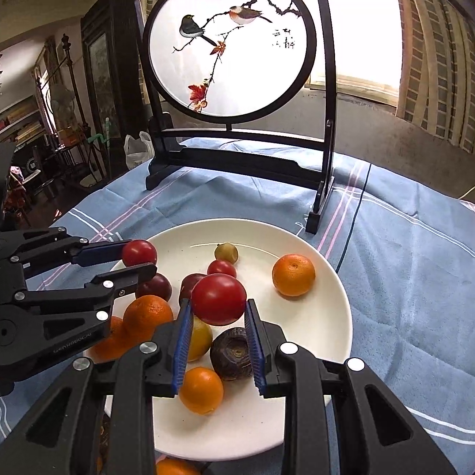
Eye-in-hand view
Before I pick it up, is the red tomato at (x=218, y=297) wider than 1 cm? Return a boolean.

true

Order the red tomato at (x=218, y=297) and the green fruit at (x=227, y=251) by distance to the camera: which is closest?

Of the red tomato at (x=218, y=297) and the green fruit at (x=227, y=251), the camera is closer to the red tomato.

How far off is the dark wrinkled fruit at (x=228, y=350) from the red tomato at (x=218, y=297)?

The direct distance between the red tomato at (x=218, y=297) and the dark wrinkled fruit at (x=228, y=350) works out to 8.0 cm.

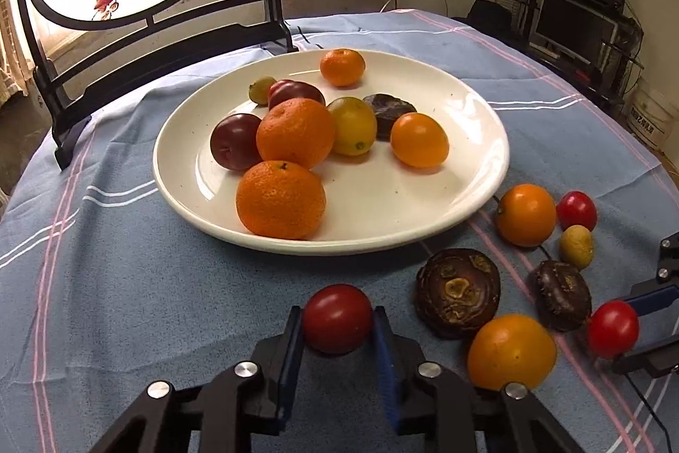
Order the red tomato at (x=336, y=320) and the white plate at (x=381, y=203) by distance to the camera: which is closest?

Of the red tomato at (x=336, y=320) and the white plate at (x=381, y=203), the camera is closer to the red tomato.

How far off is the red tomato at (x=336, y=320) from the green fruit at (x=258, y=90)?

The direct distance between the green fruit at (x=258, y=90) and the red tomato at (x=336, y=320) works out to 21.0 cm.

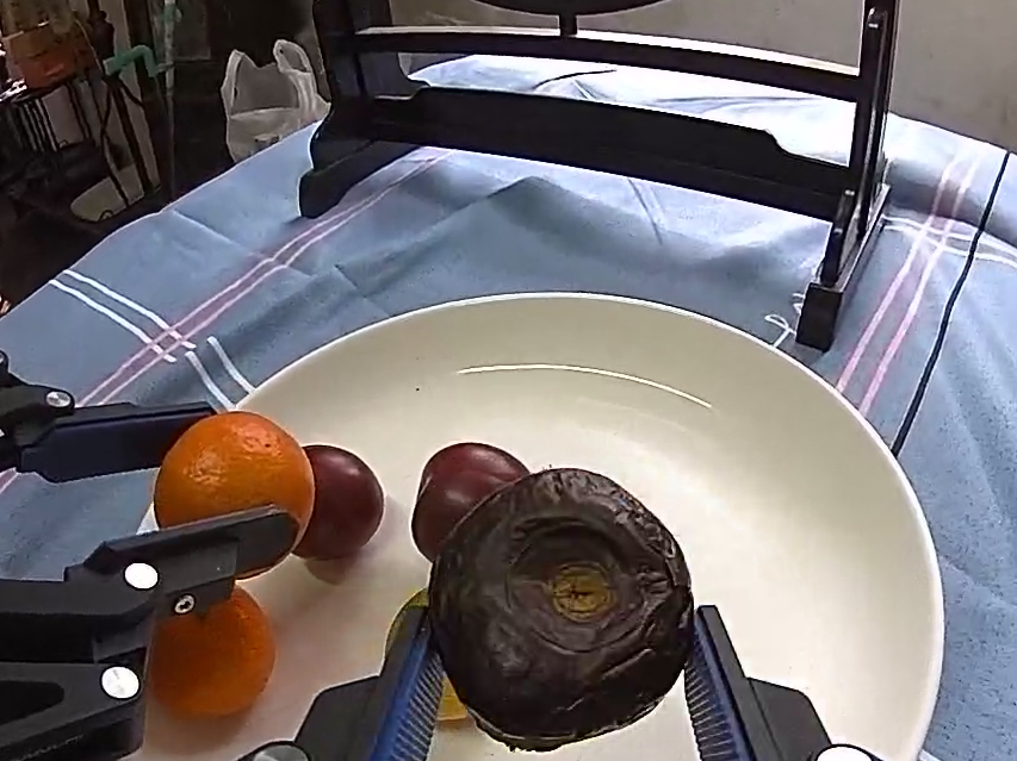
Order the orange fruit at (x=212, y=659) and the wrinkled dark fruit at (x=557, y=588) by distance to the camera: which is closest?

Of the orange fruit at (x=212, y=659) and the wrinkled dark fruit at (x=557, y=588), the camera is closer to the wrinkled dark fruit.

How far off is the tangerine at (x=239, y=460) from the orange fruit at (x=212, y=659)?

The direct distance between the orange fruit at (x=212, y=659) and the tangerine at (x=239, y=460) works out to 6.0 cm.

